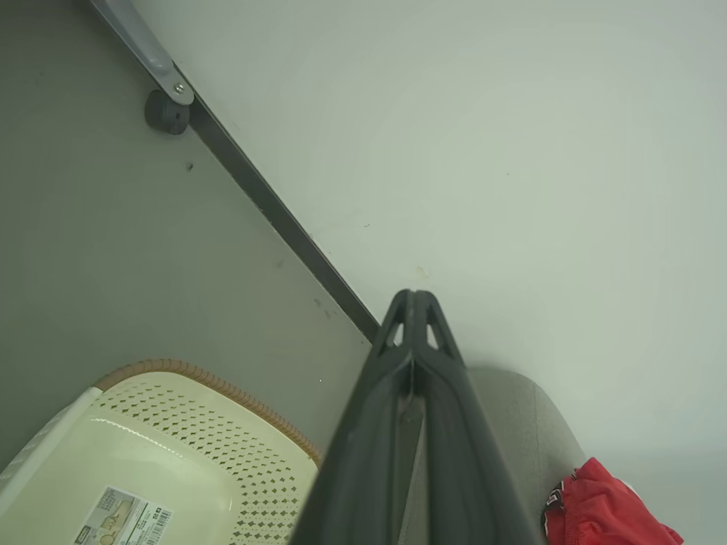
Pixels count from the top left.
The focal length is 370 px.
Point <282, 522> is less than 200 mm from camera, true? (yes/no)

no

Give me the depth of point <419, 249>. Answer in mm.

around 645 mm

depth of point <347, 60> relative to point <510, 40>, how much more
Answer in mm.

around 76 mm

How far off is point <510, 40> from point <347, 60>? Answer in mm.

around 213 mm

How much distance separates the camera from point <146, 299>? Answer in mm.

around 503 mm

